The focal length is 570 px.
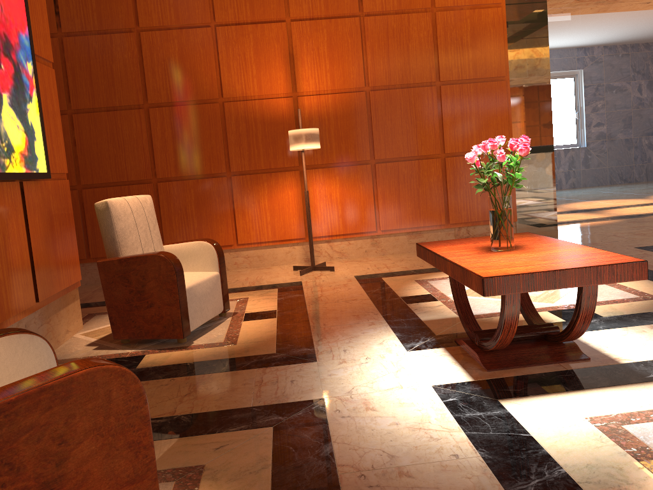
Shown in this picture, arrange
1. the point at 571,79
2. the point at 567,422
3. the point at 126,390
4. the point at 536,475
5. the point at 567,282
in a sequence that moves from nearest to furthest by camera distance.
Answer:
the point at 126,390, the point at 536,475, the point at 567,422, the point at 567,282, the point at 571,79

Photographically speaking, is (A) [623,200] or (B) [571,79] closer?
(A) [623,200]

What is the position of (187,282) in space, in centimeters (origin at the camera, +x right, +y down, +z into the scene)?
(-92, 40, 376)

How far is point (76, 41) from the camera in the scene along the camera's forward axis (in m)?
5.94

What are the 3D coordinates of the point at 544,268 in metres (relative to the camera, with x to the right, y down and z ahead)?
(0.93, 0.20, 2.42)

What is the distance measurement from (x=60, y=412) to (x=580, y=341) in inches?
104

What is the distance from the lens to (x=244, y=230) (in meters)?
6.26

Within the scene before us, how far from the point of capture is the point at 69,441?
137cm

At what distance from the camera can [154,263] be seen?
3575 mm

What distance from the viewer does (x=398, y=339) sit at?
11.0 feet

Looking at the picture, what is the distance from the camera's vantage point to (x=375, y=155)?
630cm

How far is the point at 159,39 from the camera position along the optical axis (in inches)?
237

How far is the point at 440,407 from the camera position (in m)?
2.38

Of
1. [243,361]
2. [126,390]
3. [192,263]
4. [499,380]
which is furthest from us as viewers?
[192,263]

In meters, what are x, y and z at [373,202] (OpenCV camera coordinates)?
(0.53, -0.22, 6.35)

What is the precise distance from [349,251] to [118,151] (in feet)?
8.99

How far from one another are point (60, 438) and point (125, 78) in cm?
531

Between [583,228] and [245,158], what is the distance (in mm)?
4332

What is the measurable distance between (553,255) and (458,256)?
1.48 ft

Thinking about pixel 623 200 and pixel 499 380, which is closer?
pixel 499 380

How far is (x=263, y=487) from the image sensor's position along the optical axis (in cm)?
189

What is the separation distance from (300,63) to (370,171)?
55.3 inches

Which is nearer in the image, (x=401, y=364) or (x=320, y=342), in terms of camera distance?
(x=401, y=364)
